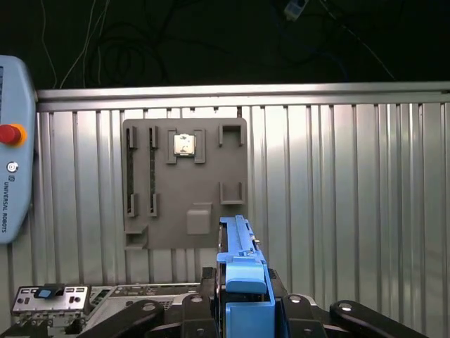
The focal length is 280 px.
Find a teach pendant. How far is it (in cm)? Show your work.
Pixel: (15, 148)
Edges: (18, 58), (18, 234)
Size in the image = 234 - 58 = 176 px
Real size ≈ 27.9 cm
Distance = focal length × real size / size in the image = 280 × 27.9 / 176 = 44.4 cm
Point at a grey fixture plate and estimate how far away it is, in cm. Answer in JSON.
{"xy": [185, 185], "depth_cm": 46.6}
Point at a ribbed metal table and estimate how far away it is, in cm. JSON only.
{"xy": [337, 184], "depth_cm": 48.5}
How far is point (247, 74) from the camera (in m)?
1.320
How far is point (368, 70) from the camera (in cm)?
133.8
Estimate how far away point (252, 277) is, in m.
0.117
